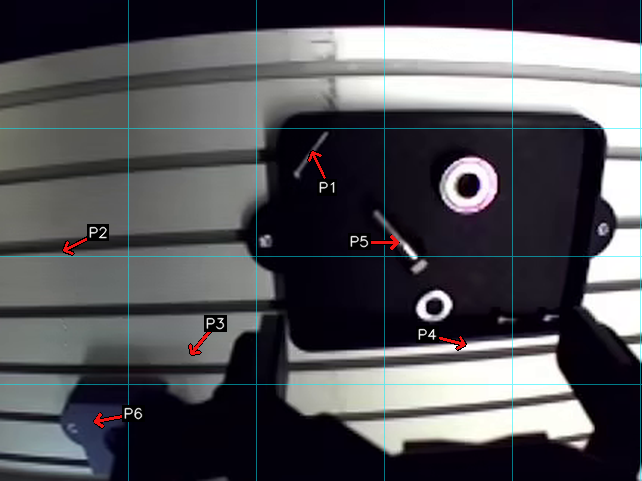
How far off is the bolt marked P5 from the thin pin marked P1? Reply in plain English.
Close to 7.4 centimetres.
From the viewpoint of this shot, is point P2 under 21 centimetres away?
No
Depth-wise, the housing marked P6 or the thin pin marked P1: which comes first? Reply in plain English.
I'd say the thin pin.
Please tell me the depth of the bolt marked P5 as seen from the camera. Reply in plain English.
The camera is 33.9 centimetres from the bolt marked P5.
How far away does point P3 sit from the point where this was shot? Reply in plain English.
Depth: 38.3 centimetres.
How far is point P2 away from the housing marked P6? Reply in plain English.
Straight line: 12.8 centimetres.
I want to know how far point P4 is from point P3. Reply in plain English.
Best guess: 19.3 centimetres.
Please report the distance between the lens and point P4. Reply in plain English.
I'd say 39.1 centimetres.
